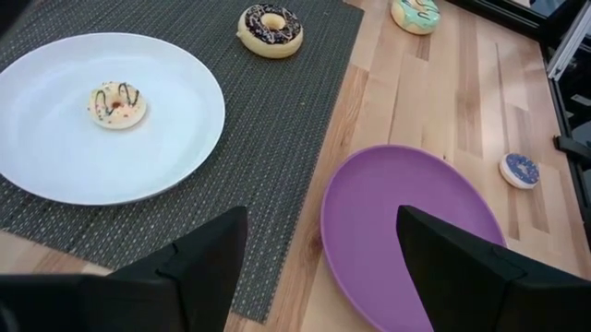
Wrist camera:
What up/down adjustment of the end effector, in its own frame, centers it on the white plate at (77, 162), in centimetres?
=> For the arm to point straight at the white plate at (77, 162), its up/down shift in the gripper's frame is 2.6 cm down.
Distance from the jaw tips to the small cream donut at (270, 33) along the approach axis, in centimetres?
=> About 29.8 cm along the axis.
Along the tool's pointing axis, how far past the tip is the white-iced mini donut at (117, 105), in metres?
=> About 0.179 m along the axis.
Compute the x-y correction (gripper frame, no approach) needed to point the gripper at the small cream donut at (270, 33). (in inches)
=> It's 1.8 in left and 3.4 in up in the gripper's frame.
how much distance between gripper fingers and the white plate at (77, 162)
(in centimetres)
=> Around 24.9 cm to the white plate at (77, 162).
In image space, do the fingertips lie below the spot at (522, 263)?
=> No.
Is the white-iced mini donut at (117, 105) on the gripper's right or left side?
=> Confirmed: left.
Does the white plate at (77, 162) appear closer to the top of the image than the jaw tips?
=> Yes.
